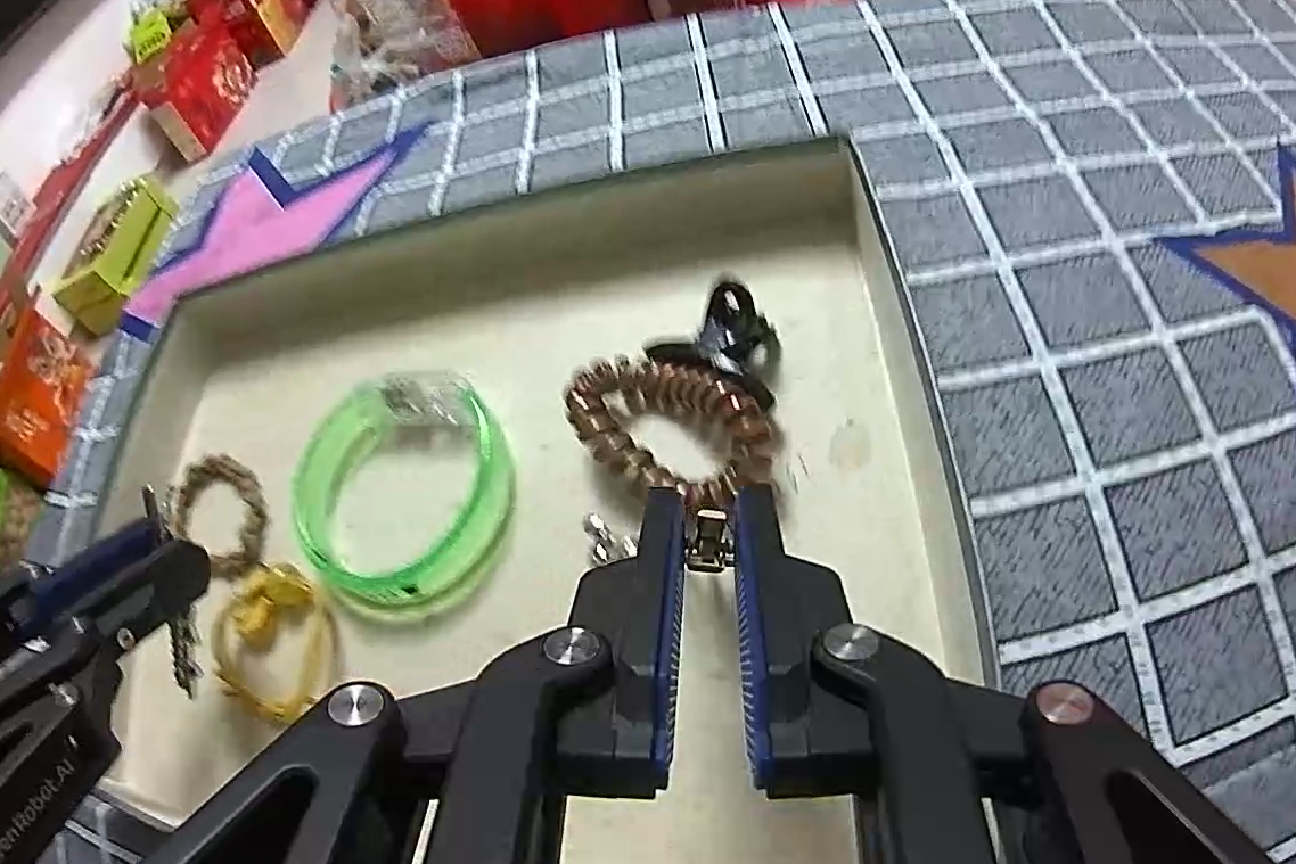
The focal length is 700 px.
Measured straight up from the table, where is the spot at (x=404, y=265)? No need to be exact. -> Approx. 2 cm
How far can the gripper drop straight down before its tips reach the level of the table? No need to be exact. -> Approx. 5 cm
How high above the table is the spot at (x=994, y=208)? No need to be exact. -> Approx. 0 cm
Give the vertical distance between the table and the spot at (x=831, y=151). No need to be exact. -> Approx. 3 cm
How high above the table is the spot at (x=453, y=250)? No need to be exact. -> Approx. 2 cm
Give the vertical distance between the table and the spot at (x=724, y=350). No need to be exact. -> Approx. 2 cm
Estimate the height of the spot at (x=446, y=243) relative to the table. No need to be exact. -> Approx. 3 cm
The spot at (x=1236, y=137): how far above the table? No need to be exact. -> Approx. 0 cm
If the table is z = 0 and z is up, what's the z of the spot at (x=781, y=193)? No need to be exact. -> Approx. 2 cm
